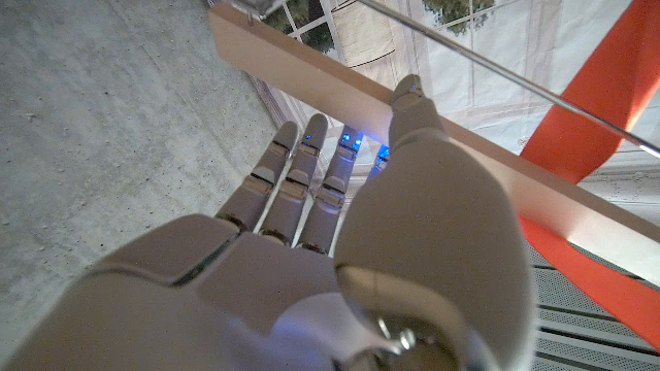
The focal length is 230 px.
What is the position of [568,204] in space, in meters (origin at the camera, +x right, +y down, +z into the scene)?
(0.133, 0.006, 0.130)

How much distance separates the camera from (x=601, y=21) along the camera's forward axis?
345 mm

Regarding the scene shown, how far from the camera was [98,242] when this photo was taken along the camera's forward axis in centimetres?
43.3

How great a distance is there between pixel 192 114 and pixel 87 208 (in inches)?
11.02

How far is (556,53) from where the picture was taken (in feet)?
1.27

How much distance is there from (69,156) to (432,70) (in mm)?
696

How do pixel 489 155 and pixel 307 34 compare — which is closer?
pixel 489 155

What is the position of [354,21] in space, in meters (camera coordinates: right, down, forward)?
(0.041, -0.328, 0.472)

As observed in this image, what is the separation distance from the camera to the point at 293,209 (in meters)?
0.12

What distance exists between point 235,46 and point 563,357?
1.50m

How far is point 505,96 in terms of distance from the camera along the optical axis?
456 millimetres

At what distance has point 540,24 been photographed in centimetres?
37.2

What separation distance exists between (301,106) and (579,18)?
574mm

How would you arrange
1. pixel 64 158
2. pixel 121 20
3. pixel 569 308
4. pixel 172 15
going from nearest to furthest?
pixel 64 158 < pixel 121 20 < pixel 172 15 < pixel 569 308

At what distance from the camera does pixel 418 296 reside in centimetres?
4.2

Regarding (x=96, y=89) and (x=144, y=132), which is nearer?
(x=96, y=89)

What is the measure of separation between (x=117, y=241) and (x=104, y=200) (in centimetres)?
7.8

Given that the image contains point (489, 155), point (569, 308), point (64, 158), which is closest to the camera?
point (489, 155)

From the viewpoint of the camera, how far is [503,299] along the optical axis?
0.137ft

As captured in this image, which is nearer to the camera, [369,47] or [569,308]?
[369,47]

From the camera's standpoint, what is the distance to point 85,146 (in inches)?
16.48

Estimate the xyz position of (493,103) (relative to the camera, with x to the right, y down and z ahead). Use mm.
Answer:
(328, -172, 472)

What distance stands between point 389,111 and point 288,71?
6.3 centimetres
